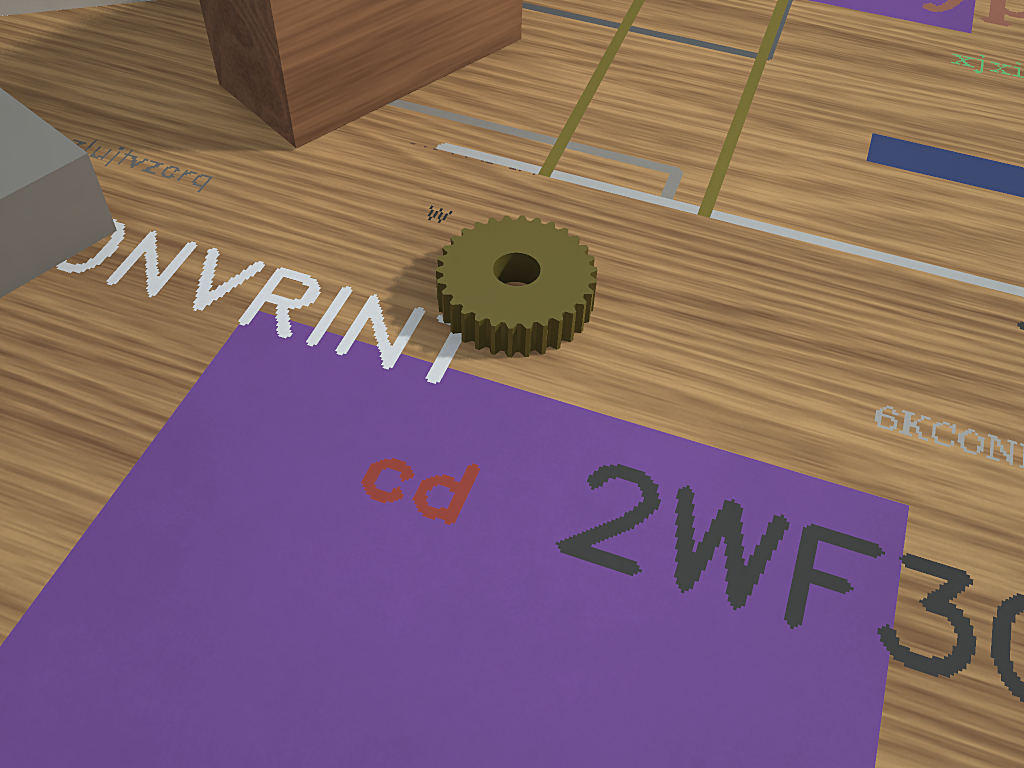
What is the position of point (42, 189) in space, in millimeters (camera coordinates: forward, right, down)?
(227, -107, -44)

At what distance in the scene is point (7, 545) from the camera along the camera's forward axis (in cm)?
19.3

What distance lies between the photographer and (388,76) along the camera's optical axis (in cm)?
27.9

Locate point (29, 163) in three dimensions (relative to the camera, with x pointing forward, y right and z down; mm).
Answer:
(228, -111, -51)

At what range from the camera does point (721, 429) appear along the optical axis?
215mm

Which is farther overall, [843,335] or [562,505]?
[843,335]

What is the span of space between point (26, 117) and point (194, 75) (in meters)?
0.064

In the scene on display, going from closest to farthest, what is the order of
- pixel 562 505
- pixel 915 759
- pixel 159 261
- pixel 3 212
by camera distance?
pixel 915 759 < pixel 562 505 < pixel 3 212 < pixel 159 261

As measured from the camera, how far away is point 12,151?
0.231 metres

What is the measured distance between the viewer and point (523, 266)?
0.237m

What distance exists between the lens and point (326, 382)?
220 millimetres

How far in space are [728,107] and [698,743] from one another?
18.7 centimetres

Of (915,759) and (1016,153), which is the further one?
(1016,153)

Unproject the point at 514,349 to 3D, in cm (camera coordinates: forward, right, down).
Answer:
(22.6, 0.1, -0.8)

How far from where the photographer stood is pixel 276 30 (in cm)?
24.4

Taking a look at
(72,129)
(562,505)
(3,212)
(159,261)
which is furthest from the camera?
(72,129)

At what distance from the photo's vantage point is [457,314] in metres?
0.226

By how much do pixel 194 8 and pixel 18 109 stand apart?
0.306 feet

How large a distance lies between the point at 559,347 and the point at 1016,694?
11.4cm

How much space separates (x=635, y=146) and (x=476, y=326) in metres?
0.087

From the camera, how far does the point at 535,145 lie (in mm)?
276

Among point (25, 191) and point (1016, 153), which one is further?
point (1016, 153)

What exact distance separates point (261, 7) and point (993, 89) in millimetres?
212
